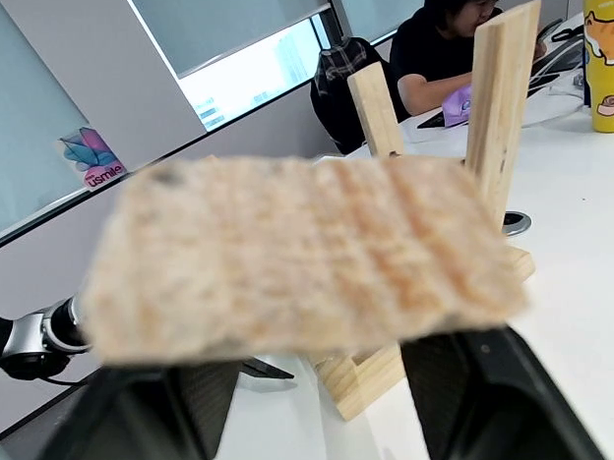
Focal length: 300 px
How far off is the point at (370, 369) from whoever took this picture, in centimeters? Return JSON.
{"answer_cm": 25.8}
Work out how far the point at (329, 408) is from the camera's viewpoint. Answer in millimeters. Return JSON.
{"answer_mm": 270}
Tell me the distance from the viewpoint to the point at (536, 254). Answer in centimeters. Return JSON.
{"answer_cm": 31.5}
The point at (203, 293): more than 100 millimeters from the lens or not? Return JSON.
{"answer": false}
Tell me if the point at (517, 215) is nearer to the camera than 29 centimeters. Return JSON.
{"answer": false}
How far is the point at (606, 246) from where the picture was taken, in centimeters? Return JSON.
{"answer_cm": 28.4}
